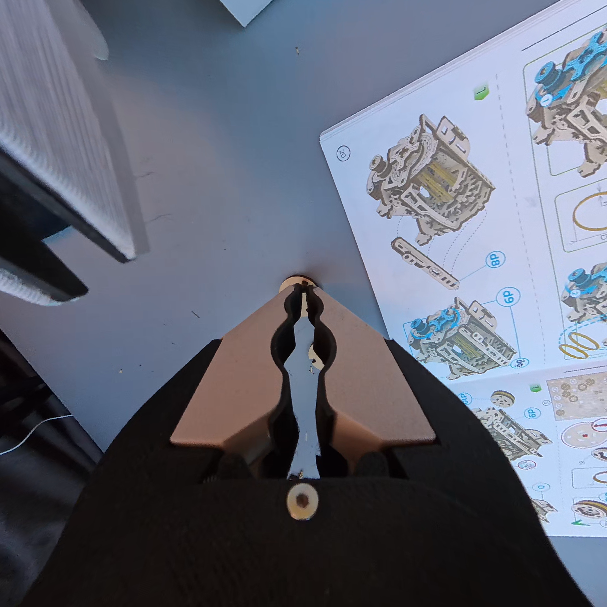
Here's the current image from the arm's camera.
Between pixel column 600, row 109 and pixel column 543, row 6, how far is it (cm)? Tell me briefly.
About 4.2 cm apart.
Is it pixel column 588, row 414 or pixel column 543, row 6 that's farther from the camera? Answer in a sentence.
The farther one is pixel column 588, row 414.
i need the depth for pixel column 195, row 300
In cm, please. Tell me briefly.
Roughly 18.7 cm from the viewpoint.
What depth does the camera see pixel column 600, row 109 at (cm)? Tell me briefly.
Roughly 10.5 cm.
